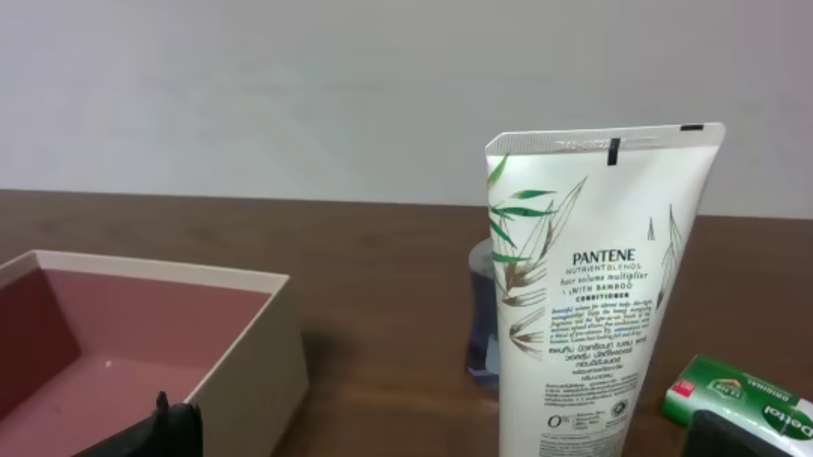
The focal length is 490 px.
[request] Which half of a non-mirrored copy of this photo contains the soap box at [756, 406], left or right? Format: JSON
[reply] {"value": "right"}
[request] Starting at the middle of the photo, does the path to the soap box at [756, 406] head away from or towards the left border? Format: JSON
[reply] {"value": "away from"}
[request] A stop to keep the Pantene tube from being shoved away by the gripper should go on which side of the Pantene tube, left or right, in the camera's view? Format: JSON
[reply] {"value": "right"}
[request] Scanning sideways across the image, starting from which edge, left or right, would the Pantene tube turn up later? Format: JSON
[reply] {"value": "left"}
